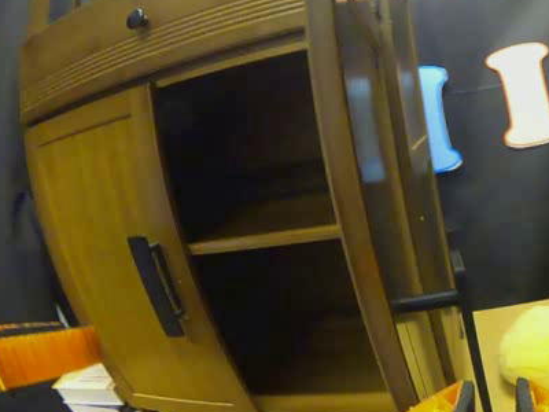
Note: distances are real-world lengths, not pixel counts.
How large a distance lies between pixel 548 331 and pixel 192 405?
1.865 feet

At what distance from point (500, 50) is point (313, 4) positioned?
1067 mm

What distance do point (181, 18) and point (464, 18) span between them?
0.860m

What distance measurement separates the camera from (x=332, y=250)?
867mm

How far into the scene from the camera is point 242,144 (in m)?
0.834

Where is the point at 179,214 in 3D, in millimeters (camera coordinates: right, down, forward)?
(-123, 12, 550)

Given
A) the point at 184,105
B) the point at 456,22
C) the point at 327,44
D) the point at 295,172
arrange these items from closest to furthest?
the point at 327,44, the point at 184,105, the point at 295,172, the point at 456,22

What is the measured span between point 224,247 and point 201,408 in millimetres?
319

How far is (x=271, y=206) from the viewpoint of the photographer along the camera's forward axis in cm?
68.7

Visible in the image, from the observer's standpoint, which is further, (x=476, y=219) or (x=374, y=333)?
(x=476, y=219)

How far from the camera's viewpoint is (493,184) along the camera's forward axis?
103.0 cm

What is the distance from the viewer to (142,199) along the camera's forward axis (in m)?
0.547

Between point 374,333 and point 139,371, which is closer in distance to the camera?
point 374,333

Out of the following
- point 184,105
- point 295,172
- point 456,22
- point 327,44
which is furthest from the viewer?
point 456,22

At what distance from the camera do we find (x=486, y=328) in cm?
82.3

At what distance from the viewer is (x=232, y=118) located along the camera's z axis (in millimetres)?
820

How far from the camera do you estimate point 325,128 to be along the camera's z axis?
0.489ft

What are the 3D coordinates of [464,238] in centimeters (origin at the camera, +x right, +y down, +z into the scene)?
(50.2, 10.1, 108.9)

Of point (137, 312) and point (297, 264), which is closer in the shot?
point (137, 312)

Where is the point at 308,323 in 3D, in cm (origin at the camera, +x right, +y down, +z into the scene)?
(5.4, 25.9, 85.3)

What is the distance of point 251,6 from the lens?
43.7cm

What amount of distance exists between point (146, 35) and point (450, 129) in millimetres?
832

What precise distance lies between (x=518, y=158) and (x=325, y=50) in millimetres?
1044
